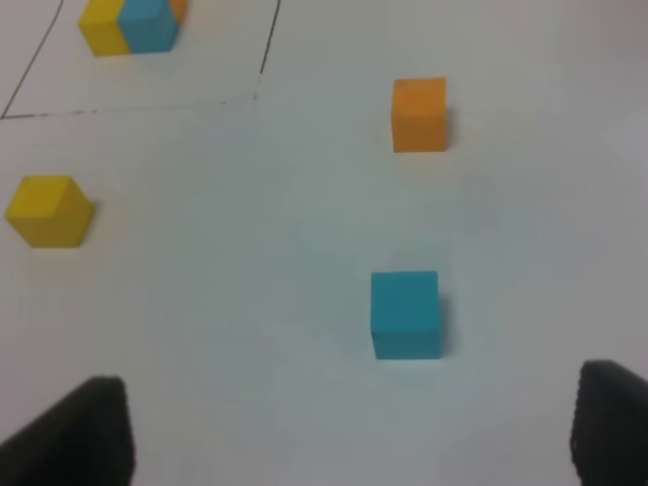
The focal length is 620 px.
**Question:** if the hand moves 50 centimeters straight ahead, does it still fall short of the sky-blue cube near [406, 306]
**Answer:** No

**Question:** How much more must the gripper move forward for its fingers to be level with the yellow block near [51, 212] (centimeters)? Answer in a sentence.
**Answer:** The forward distance from the fingertips along the gripper's pointing direction to the yellow block near [51, 212] is 32.1 centimeters.

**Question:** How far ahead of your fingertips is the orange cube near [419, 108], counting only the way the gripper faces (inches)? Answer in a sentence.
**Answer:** Along the tool axis, the orange cube near [419, 108] sits beyond the tool tip by 14.2 inches.

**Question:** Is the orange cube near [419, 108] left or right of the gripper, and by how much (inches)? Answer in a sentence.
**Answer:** The side-to-side move that centers the gripper on the orange cube near [419, 108] is 3.1 inches to the right.

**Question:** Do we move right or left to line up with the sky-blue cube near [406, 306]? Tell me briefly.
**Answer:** The sky-blue cube near [406, 306] lies to the gripper's right.

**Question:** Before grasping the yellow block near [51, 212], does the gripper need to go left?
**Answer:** Yes

